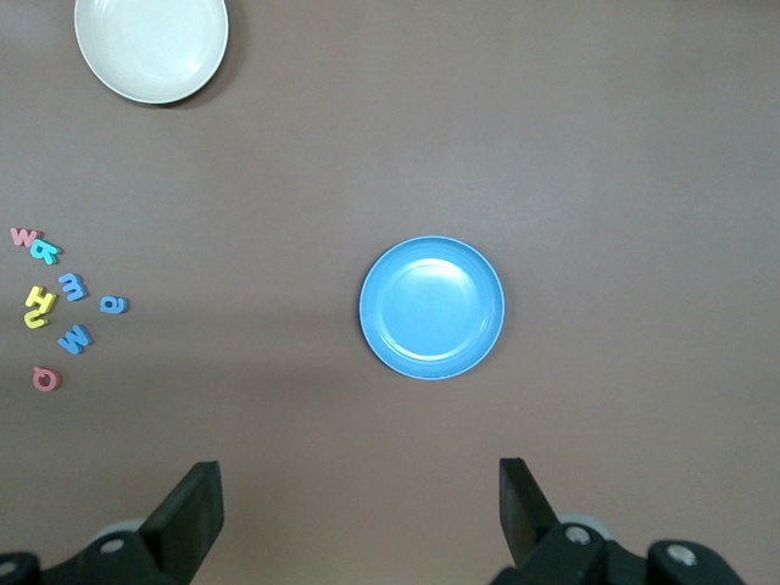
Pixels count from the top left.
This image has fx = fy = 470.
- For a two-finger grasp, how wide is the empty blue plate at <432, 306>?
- ~19.8 centimeters
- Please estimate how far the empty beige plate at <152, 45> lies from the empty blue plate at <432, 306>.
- ~51.4 centimeters
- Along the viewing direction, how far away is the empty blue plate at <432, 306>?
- ~65.7 centimeters
